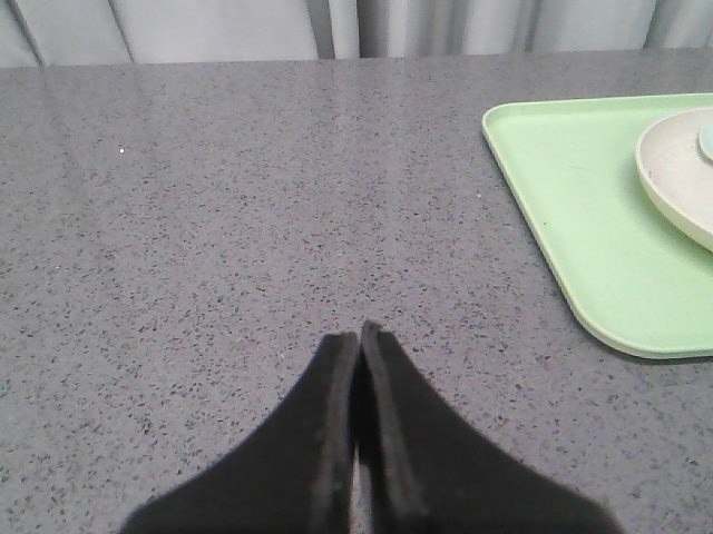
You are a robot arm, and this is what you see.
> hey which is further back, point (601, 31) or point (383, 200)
point (601, 31)
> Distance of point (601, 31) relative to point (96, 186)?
518 millimetres
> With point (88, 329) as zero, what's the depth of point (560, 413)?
-45 millimetres
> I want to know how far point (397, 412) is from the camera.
83 millimetres
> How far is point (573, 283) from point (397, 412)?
265 millimetres
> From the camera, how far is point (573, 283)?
320 millimetres
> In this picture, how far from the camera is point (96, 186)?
410 millimetres
